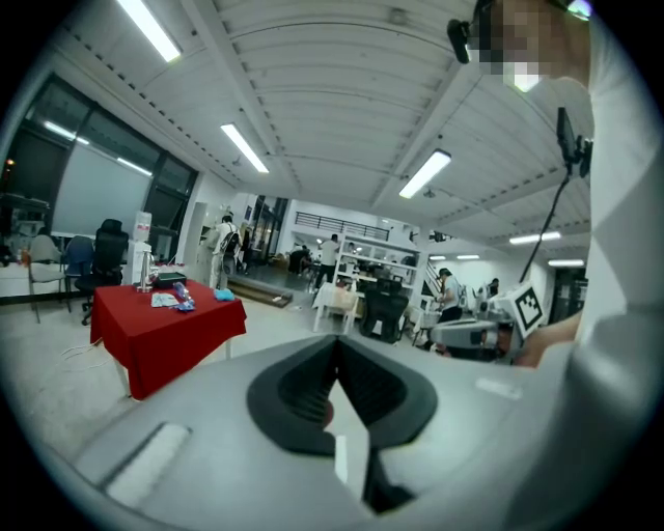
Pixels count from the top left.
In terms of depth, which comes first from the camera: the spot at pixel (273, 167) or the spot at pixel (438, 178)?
The spot at pixel (438, 178)

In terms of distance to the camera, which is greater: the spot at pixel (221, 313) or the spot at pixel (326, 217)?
The spot at pixel (326, 217)

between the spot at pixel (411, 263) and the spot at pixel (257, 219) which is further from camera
The spot at pixel (257, 219)

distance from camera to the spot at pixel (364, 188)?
3.30 m

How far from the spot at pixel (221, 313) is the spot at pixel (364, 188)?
3.46 m

